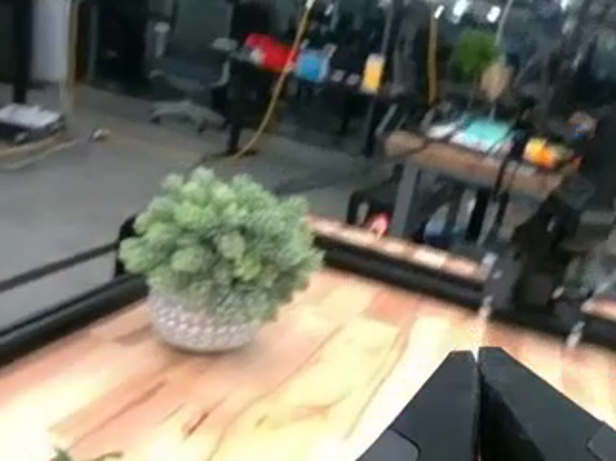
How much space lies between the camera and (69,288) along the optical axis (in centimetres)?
238.2

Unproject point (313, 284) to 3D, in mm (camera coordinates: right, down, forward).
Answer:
(9, 63, 723)

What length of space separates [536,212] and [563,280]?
86 mm

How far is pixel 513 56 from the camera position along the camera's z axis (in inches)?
118.93

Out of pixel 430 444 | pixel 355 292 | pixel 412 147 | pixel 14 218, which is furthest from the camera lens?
pixel 14 218

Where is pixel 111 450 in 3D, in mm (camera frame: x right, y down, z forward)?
(-120, 137, 401)

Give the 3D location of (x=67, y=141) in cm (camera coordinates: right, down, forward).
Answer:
(-149.2, -55.4, 427.7)

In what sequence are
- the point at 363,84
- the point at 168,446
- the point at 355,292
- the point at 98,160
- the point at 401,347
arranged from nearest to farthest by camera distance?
the point at 168,446, the point at 401,347, the point at 355,292, the point at 98,160, the point at 363,84

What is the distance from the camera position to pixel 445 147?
216.2 centimetres

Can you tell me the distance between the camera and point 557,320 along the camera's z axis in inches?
26.52

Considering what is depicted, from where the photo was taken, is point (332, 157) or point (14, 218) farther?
point (332, 157)

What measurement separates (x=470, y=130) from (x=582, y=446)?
248.8 cm

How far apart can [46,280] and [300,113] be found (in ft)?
8.93

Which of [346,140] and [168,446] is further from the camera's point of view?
[346,140]

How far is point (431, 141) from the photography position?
2.23m

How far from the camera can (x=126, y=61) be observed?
5045 mm

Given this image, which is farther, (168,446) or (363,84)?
(363,84)

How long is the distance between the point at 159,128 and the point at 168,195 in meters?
4.86

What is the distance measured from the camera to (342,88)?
14.977ft

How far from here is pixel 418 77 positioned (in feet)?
14.62

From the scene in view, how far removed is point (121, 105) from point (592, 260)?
4.88 m

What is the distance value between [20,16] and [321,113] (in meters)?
1.93

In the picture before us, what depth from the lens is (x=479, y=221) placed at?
320.0 cm
